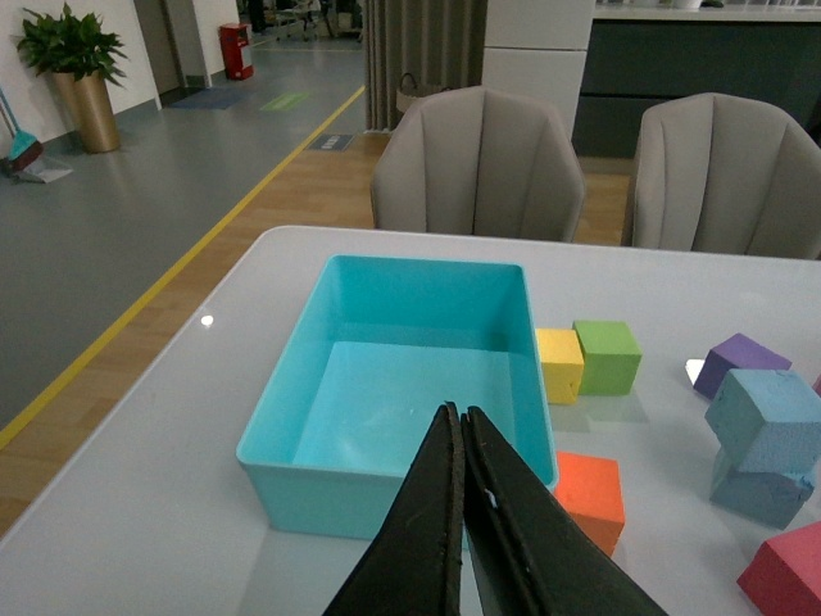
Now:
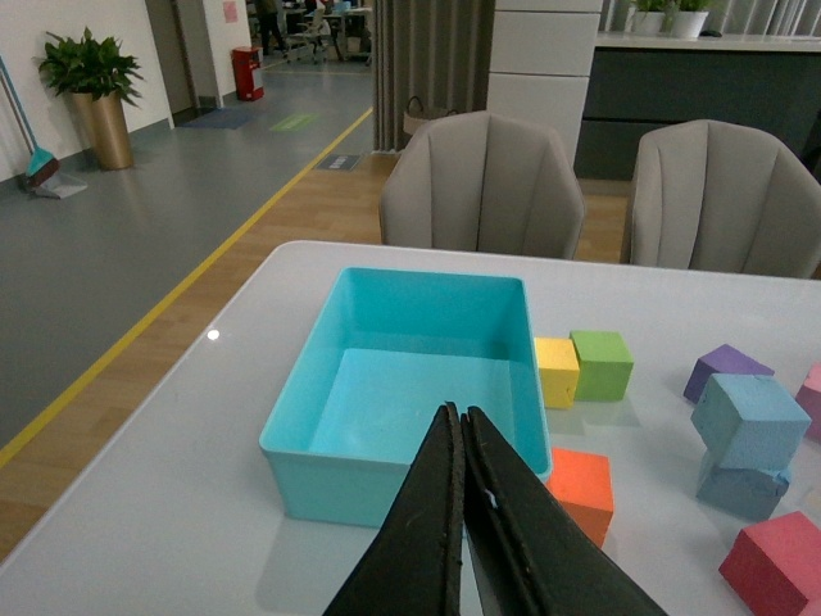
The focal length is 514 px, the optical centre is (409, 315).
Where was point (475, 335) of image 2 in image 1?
[472, 325]
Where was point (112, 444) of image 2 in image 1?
[84, 450]
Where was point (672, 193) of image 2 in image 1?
[677, 171]
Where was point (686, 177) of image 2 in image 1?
[692, 155]
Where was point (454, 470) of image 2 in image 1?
on the gripper
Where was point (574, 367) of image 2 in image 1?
[578, 361]
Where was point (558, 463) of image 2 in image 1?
[564, 470]
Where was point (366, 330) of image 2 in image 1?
[356, 321]
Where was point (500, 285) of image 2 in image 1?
[498, 272]
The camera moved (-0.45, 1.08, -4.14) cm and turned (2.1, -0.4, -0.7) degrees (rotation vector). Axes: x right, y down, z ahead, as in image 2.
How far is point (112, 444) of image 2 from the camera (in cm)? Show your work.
Match in image 1: (84, 450)
Lens distortion: small
Corrected for the turn = (84, 450) rotated by (-2.1, 0.4, 0.7) degrees = (84, 466)
Parallax in x = 84 - 112 = -28 px
Pixels from centre = 84 - 409 = -325 px
Depth = (focal length × move right - pixels from centre × move ahead) / parallax = (514 × (-0.45) - (-325) × (-4.14)) / (-28) = (-231.3 - 1345.5) / (-28) = -1576.8 / (-28) = 56.3 cm
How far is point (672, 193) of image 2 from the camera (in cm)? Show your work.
Match in image 1: (677, 171)
Lens distortion: small
Corrected for the turn = (677, 171) rotated by (-2.1, 0.4, 0.7) degrees = (681, 194)
Parallax in x = 681 - 672 = 9 px, too small to triangulate
Estimated depth ≈ 103.9 cm
